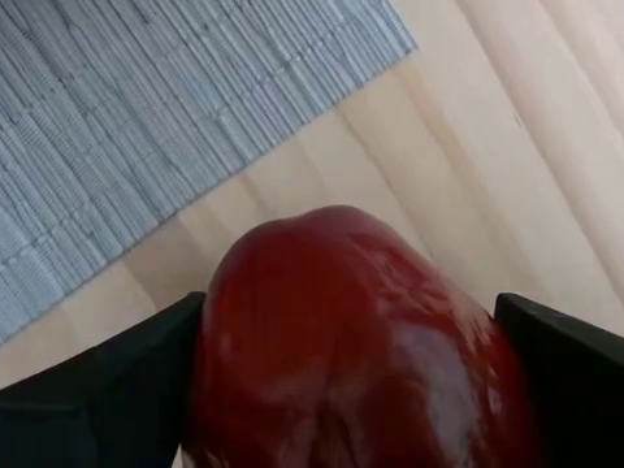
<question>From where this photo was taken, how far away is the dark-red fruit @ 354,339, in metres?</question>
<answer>0.075</answer>
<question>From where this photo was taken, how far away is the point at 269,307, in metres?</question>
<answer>0.080</answer>
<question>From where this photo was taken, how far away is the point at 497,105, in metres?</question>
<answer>0.144</answer>
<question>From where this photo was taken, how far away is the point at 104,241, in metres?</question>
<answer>0.135</answer>
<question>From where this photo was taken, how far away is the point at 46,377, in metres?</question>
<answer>0.063</answer>
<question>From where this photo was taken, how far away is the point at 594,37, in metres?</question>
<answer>0.146</answer>
